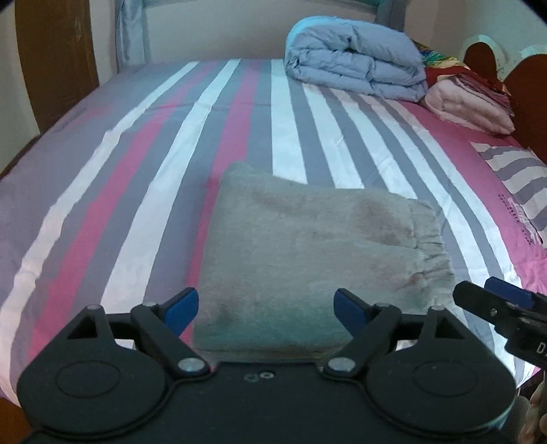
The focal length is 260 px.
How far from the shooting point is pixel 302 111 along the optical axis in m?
0.588

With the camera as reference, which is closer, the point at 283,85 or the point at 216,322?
the point at 216,322

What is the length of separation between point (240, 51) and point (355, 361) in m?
1.817

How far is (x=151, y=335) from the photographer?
7.0cm

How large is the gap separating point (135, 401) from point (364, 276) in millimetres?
264

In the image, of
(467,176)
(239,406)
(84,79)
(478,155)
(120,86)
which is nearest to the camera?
(239,406)

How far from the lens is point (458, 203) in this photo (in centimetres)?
39.3

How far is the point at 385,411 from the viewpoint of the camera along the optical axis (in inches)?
1.60

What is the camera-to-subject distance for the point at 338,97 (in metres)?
0.696

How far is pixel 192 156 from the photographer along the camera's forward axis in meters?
0.427

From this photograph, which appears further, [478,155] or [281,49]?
[281,49]

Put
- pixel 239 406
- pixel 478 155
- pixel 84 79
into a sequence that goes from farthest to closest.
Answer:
pixel 84 79 > pixel 478 155 > pixel 239 406

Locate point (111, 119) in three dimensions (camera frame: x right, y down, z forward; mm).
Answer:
(-452, -328, 563)

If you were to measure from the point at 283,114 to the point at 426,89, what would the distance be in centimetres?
66.6

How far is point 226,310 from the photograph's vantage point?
23.3 centimetres

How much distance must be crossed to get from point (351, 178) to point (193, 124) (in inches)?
14.52

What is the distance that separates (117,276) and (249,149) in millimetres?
317

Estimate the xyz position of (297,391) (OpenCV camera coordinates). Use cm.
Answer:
(0.7, 3.8, 5.1)

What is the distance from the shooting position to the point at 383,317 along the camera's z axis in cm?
8.4

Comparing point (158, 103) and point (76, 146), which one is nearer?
point (76, 146)

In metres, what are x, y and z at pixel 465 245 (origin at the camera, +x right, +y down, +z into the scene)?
(0.325, 0.019, 0.322)

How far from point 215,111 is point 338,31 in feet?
1.782

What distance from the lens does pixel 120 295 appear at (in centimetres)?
24.0
